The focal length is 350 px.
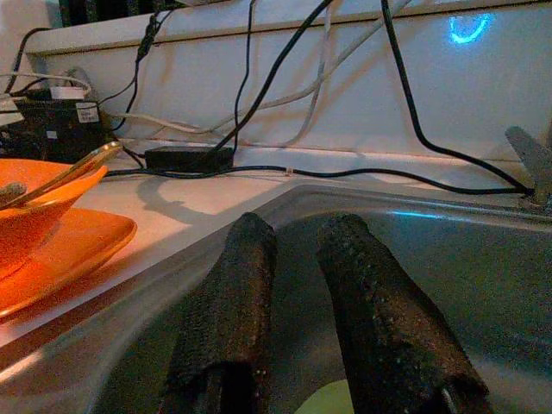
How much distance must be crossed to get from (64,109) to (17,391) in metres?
0.551

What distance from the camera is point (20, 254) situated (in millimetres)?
195

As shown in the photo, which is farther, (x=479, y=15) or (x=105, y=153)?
(x=479, y=15)

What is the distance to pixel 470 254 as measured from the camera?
326 mm

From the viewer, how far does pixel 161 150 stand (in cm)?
53.6

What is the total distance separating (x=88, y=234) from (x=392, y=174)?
333 millimetres

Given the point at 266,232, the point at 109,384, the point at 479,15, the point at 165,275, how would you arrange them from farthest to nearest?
the point at 479,15
the point at 165,275
the point at 109,384
the point at 266,232

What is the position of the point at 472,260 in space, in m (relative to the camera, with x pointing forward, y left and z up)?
(0.326, -0.191, -0.056)

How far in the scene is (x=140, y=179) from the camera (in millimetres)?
487

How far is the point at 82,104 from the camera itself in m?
0.592

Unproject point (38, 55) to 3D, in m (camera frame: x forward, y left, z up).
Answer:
(0.716, 0.483, 0.303)

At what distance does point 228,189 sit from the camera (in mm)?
428

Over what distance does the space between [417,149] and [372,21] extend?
0.512 feet

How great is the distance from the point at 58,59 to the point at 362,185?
66.5cm

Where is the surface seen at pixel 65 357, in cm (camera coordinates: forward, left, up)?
(15.5, 9.3, -7.0)

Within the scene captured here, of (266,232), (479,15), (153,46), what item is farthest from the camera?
(153,46)

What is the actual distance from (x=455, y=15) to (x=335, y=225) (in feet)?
1.209

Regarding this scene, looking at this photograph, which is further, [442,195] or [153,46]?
[153,46]

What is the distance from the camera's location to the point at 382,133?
0.425m

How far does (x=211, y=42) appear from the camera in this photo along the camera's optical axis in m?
0.496

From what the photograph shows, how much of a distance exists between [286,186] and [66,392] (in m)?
0.324

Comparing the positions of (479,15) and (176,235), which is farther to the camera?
(479,15)

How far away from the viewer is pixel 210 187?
0.439 m
